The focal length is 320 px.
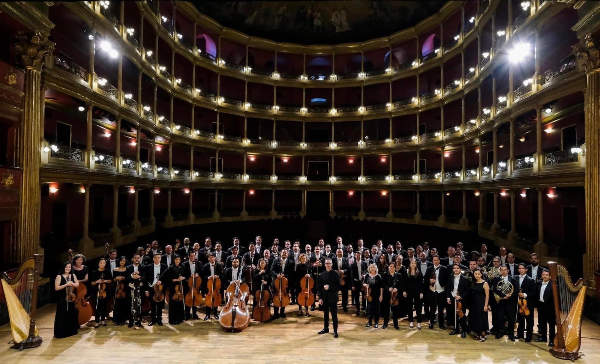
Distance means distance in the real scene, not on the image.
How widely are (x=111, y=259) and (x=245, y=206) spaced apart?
59.7ft

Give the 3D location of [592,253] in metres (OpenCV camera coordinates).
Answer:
(8.45, 2.06, 9.12)

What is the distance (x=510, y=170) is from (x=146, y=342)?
15.7 meters

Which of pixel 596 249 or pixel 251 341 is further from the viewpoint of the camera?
pixel 596 249

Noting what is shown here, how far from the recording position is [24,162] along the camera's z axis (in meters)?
9.27

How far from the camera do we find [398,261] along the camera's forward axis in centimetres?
859

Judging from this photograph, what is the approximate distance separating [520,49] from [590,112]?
5.65 m

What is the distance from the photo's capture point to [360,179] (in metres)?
26.4

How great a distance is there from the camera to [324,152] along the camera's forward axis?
87.8ft

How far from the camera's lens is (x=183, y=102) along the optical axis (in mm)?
23734

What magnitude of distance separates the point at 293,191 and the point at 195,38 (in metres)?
14.4

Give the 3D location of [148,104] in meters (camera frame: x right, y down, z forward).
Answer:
(-9.68, -4.93, 20.20)

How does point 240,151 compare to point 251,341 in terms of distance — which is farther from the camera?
point 240,151

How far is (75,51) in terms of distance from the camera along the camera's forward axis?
46.0 feet

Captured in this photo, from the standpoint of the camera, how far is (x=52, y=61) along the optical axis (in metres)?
10.8

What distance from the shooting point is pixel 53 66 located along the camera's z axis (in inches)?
429

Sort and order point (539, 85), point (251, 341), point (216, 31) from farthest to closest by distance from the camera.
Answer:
point (216, 31) > point (539, 85) > point (251, 341)

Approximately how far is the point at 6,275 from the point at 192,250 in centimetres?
485

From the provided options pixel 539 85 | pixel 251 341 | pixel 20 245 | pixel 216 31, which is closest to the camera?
pixel 251 341

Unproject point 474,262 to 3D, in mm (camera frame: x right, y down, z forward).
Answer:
(4392, 2037, 7965)

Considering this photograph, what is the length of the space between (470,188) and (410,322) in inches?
538

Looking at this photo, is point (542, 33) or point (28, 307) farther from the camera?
point (542, 33)

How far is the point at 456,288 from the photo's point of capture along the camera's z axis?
7.83 meters
